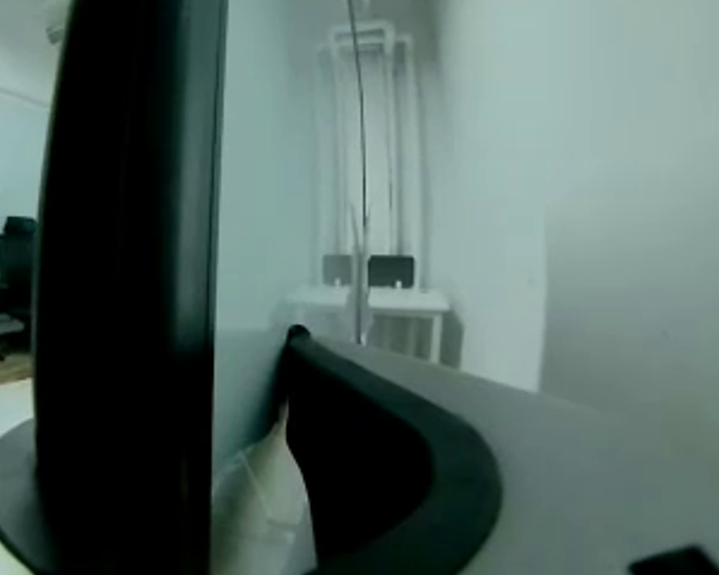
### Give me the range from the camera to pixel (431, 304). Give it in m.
2.47

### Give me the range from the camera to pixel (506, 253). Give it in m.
1.61

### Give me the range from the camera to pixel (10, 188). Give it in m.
2.22

